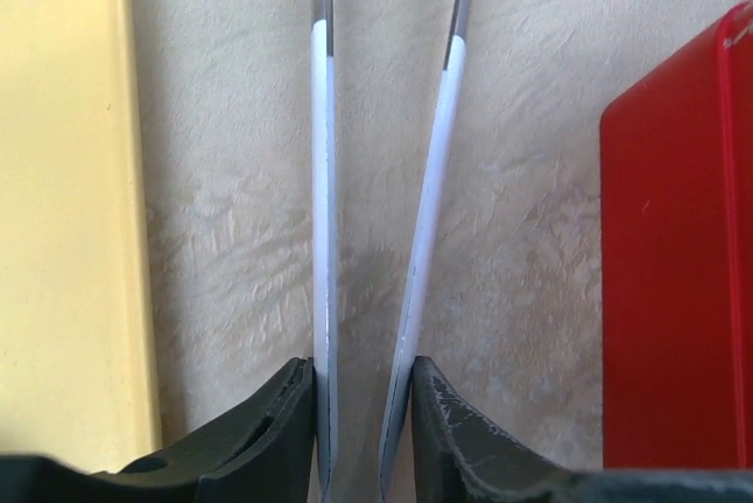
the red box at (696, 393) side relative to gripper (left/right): right
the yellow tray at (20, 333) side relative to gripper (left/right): left
